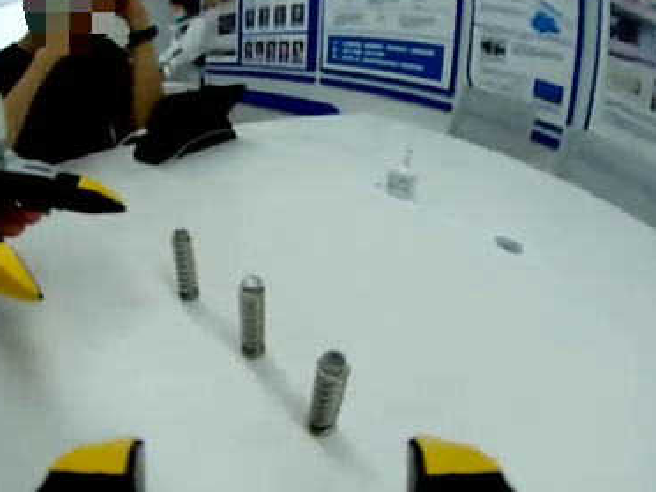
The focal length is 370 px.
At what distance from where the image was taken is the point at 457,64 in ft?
6.502

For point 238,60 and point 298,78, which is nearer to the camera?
point 298,78

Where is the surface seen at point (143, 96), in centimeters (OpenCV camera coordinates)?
(-35.1, -30.3, 62.4)

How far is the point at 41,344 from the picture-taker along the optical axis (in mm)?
205

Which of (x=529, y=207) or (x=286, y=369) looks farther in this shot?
(x=529, y=207)

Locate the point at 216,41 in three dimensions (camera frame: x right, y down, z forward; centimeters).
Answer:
(-122.9, -243.3, 375.3)

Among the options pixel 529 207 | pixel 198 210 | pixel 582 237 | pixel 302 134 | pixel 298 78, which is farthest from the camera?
pixel 298 78

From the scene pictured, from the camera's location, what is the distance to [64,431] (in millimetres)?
154

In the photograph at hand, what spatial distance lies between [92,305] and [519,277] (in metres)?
0.410

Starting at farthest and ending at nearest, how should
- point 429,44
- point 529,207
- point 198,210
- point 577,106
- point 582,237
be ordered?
point 429,44
point 577,106
point 529,207
point 582,237
point 198,210

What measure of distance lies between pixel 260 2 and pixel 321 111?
1.366m

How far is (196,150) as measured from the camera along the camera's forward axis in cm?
65.3

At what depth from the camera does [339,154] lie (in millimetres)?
684

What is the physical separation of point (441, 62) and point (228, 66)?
262.7cm

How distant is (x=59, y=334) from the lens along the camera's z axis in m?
0.219

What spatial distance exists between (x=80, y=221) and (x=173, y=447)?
0.335 meters

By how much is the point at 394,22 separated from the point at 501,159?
1816 millimetres

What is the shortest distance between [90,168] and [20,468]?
1.859 ft

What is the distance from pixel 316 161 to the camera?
633 mm

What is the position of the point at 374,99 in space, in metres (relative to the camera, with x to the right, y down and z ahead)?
(0.359, -1.057, 2.538)

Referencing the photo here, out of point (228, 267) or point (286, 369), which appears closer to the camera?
point (286, 369)

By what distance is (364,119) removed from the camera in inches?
42.47

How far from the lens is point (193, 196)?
1.508 feet
